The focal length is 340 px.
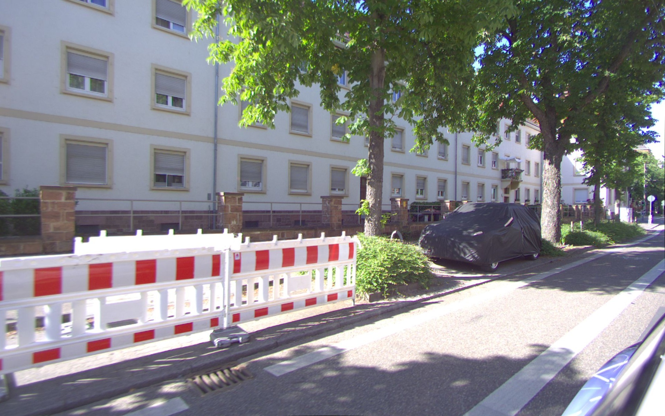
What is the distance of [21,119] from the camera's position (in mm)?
10840

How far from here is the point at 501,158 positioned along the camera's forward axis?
32622mm

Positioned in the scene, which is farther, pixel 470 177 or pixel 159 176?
pixel 470 177

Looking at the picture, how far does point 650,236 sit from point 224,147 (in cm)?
2163

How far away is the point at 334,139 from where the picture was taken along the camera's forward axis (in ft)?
63.0

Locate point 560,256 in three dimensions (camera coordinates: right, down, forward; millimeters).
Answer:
(7208, 1549, 10681)

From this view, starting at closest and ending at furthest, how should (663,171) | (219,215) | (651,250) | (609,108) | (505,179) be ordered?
1. (219,215)
2. (651,250)
3. (609,108)
4. (505,179)
5. (663,171)

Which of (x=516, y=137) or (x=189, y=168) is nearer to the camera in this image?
(x=189, y=168)

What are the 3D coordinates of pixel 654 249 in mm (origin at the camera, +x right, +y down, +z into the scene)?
(11918, 1590, 12535)

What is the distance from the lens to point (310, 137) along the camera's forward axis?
18191 millimetres

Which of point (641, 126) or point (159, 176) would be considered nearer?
point (159, 176)

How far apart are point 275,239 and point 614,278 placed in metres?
8.02

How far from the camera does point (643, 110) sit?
17284 mm

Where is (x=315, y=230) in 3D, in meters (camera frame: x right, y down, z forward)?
(-0.39, 0.79, 10.80)

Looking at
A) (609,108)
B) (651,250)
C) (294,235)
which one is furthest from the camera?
(609,108)

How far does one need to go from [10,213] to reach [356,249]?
25.8 feet

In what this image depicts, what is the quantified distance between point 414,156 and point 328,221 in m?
14.5

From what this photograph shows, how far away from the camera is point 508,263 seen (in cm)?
930

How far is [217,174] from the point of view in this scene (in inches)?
588

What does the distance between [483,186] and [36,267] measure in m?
32.4

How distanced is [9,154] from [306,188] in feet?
37.9

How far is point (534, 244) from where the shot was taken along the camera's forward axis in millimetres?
9932

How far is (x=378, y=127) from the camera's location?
258 inches
